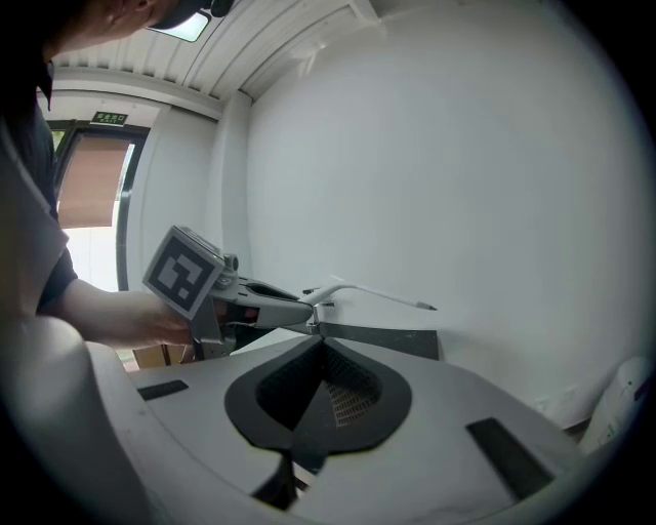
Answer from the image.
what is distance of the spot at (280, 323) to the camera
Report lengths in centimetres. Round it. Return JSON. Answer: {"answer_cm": 18}
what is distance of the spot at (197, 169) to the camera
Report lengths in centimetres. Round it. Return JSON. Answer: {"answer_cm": 108}
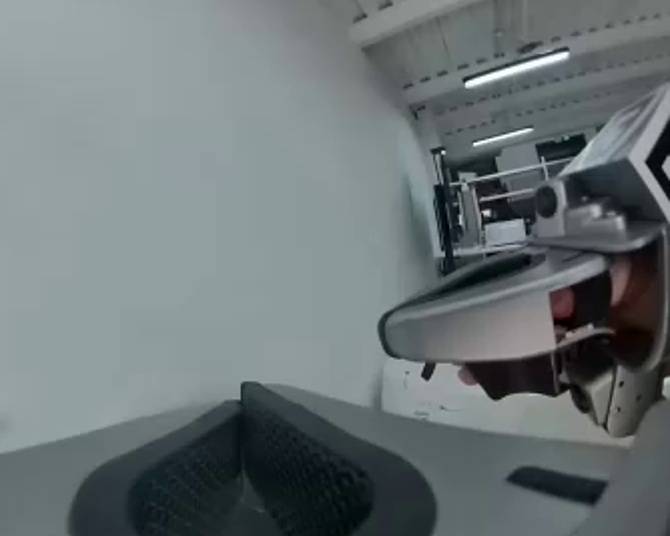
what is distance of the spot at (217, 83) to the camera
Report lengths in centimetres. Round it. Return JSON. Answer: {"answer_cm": 78}
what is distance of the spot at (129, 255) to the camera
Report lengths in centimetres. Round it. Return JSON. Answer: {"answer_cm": 49}
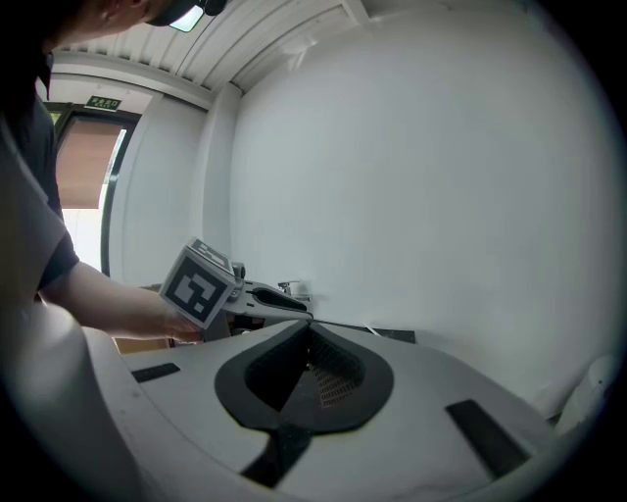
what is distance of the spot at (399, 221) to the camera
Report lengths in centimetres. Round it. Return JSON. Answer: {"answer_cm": 46}
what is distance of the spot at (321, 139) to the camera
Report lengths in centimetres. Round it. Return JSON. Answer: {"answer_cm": 61}
